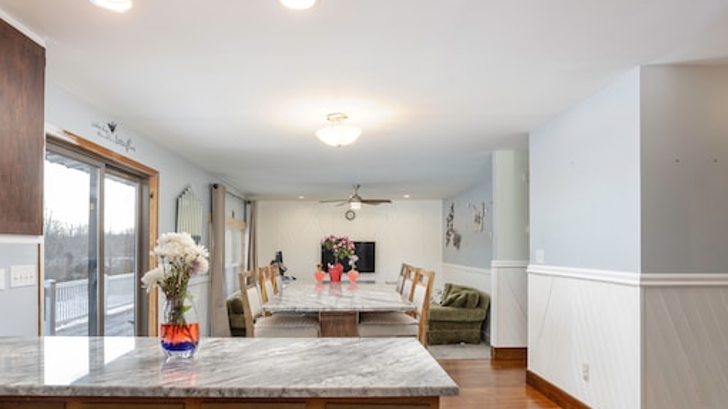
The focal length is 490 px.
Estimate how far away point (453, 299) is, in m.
6.668
